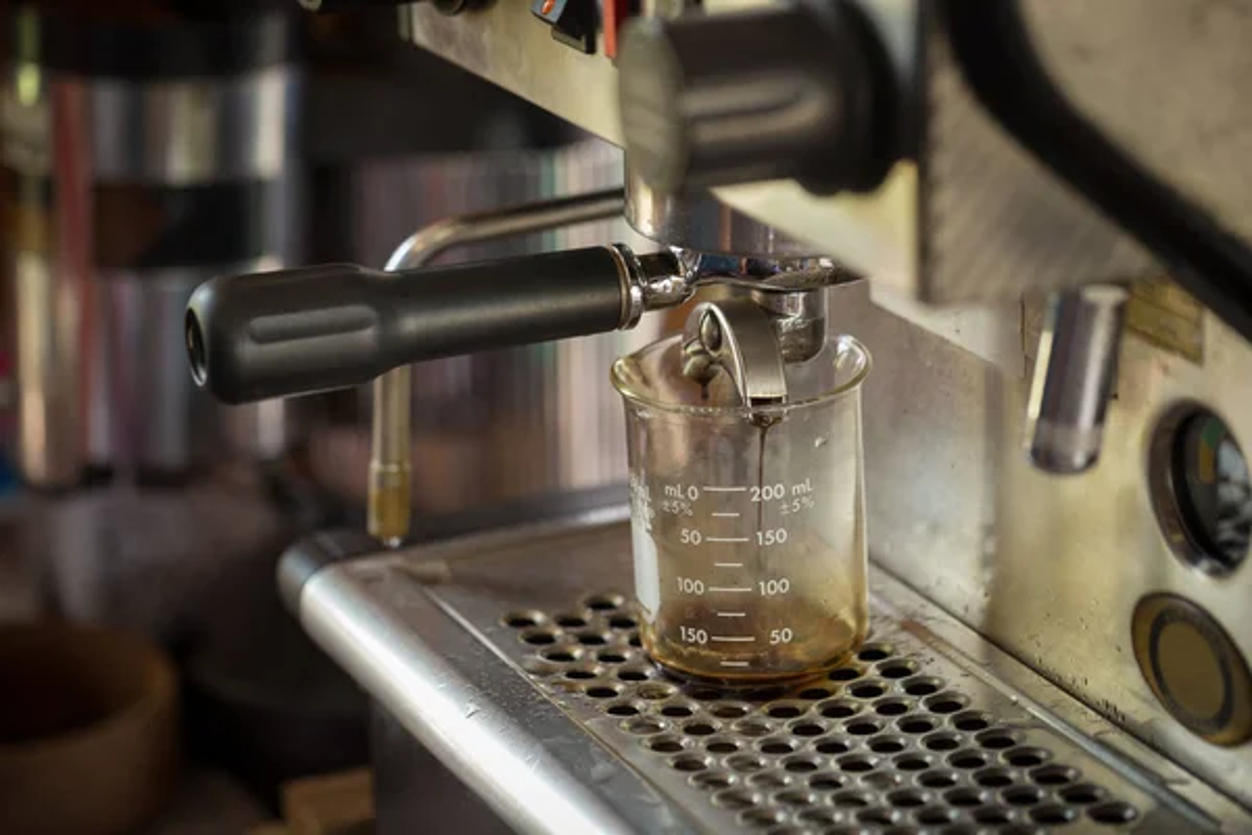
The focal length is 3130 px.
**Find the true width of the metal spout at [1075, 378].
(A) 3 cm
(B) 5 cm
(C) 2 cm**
(C) 2 cm

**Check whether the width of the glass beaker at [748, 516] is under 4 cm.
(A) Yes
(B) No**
(B) No

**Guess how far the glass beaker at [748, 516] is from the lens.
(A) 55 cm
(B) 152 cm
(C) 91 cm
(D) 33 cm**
(C) 91 cm

